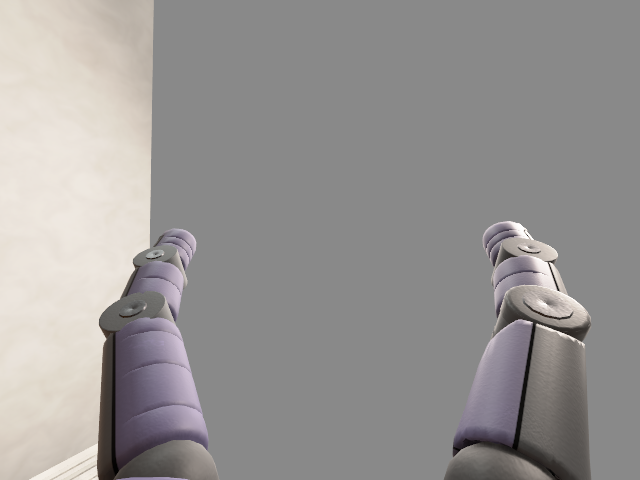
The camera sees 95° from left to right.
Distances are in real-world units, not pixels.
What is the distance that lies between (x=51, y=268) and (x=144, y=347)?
15.017 ft

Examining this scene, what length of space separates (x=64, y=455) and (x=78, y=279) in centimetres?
232.2

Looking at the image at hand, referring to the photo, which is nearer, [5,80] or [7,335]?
[5,80]

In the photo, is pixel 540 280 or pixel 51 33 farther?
pixel 51 33

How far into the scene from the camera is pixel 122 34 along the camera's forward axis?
3.683 metres

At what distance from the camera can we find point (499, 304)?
91mm

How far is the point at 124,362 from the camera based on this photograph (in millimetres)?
69

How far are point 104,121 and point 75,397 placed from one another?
11.693ft

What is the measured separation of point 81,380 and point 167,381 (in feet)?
17.056

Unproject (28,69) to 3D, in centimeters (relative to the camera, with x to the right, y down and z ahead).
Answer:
(-303.9, -177.8, 305.1)

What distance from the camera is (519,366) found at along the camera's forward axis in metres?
0.063

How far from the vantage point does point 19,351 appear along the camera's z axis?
3.295 meters

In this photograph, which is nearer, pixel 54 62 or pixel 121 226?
pixel 54 62

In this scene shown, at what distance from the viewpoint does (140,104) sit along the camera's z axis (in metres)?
3.960

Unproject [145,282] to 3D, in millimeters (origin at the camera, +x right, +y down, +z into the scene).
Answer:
(-58, 14, 98)

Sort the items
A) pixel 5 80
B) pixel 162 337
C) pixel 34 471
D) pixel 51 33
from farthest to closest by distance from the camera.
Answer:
pixel 34 471 > pixel 51 33 > pixel 5 80 > pixel 162 337

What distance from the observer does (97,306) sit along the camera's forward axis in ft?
12.692

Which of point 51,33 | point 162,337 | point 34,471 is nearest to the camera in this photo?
point 162,337

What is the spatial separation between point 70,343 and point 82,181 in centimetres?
203.1

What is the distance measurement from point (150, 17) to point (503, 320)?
539.1 cm

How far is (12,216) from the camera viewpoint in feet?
10.179

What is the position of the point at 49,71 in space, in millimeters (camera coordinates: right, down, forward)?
(-2943, -1833, 3183)

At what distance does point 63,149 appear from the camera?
3368 mm
